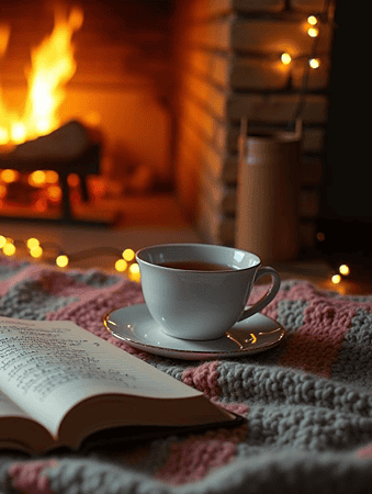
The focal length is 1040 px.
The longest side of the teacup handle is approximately 5.0 cm.
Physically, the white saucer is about 14.3 cm in length.
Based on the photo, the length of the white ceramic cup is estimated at 11.0 cm.
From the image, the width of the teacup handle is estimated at 2.1 cm.
